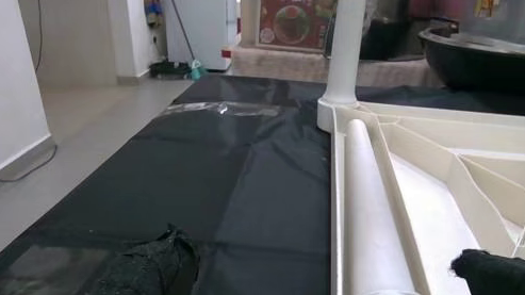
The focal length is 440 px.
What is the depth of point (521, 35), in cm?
75.6
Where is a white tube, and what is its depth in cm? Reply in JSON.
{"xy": [343, 66], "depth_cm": 56.3}
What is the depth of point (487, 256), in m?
0.098
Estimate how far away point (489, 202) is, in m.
0.360
